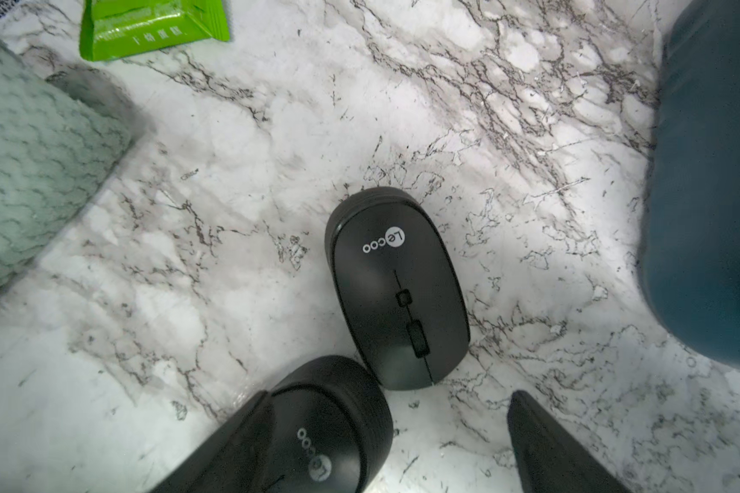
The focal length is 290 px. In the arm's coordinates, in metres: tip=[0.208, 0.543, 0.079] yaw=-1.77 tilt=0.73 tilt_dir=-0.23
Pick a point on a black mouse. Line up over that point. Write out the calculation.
Black mouse: pixel (388, 258)
Going straight down, the gripper lands at: (394, 388)
Error right in the image: about -0.003 m
Error up in the image: about 0.056 m
Image right, in the arm's axes = (cos(yaw), sin(yaw)) = (cos(-1.77), sin(-1.77)) = (-0.198, -0.980)
Image up, in the arm's axes = (-sin(yaw), cos(yaw)) = (0.980, -0.198)
Move = error right * image right + error up * image up = -0.003 * (-0.198, -0.980) + 0.056 * (0.980, -0.198) = (0.055, -0.008) m
New position = tip + move = (0.208, 0.543) + (0.055, -0.008) = (0.263, 0.535) m
Length of the move = sqrt(0.055^2 + (-0.008)^2) = 0.056 m
Lined up before the move (within 0.02 m)? 0.056 >= 0.02, so no
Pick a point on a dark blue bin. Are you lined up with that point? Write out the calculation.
Dark blue bin: pixel (727, 262)
Going straight down, the gripper lands at: (394, 388)
Error right in the image: about 0.138 m
Error up in the image: about 0.051 m
Image right, in the arm's axes = (cos(yaw), sin(yaw)) = (cos(-1.77), sin(-1.77)) = (-0.198, -0.980)
Image up, in the arm's axes = (-sin(yaw), cos(yaw)) = (0.980, -0.198)
Move = error right * image right + error up * image up = 0.138 * (-0.198, -0.980) + 0.051 * (0.980, -0.198) = (0.023, -0.145) m
New position = tip + move = (0.208, 0.543) + (0.023, -0.145) = (0.231, 0.398) m
Length of the move = sqrt(0.023^2 + (-0.145)^2) = 0.147 m
Lined up (within 0.02 m)? 0.147 >= 0.02, so no
